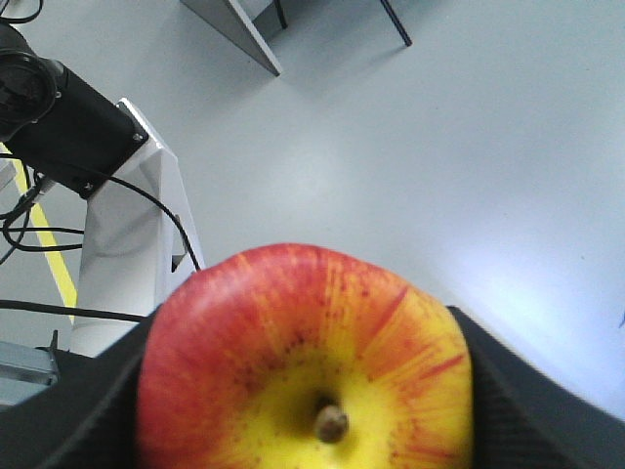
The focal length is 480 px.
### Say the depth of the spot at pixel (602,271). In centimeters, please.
99 centimetres

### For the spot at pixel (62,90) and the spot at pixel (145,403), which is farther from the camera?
the spot at pixel (62,90)

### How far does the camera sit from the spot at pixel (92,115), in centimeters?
49 centimetres

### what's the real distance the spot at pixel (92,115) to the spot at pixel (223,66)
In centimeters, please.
135 centimetres

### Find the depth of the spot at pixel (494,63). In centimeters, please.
132 centimetres

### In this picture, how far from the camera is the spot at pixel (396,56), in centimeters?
147 centimetres

